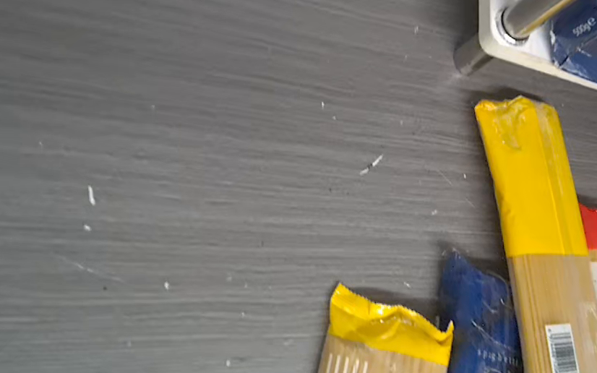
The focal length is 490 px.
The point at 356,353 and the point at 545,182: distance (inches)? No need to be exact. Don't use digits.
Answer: eight inches
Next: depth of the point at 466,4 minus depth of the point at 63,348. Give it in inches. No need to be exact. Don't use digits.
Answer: five inches
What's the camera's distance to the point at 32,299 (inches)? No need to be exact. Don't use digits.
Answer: twelve inches
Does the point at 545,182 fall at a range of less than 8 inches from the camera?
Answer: no
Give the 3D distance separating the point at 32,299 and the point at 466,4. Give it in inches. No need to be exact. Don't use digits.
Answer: fifteen inches
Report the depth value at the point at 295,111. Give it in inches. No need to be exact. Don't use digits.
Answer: fourteen inches
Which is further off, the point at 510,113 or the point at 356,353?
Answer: the point at 510,113
